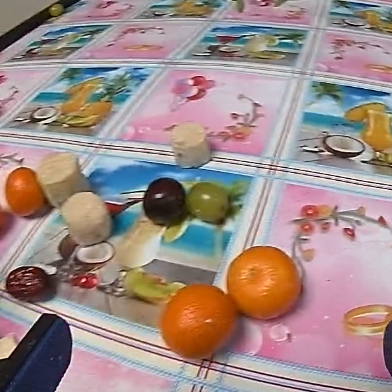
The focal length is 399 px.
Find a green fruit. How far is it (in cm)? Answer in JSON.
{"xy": [208, 201], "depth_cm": 24.4}
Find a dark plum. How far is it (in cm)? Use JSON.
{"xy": [163, 201], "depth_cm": 24.4}
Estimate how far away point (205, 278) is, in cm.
22.4
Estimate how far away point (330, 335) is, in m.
0.193
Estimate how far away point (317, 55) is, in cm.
42.1
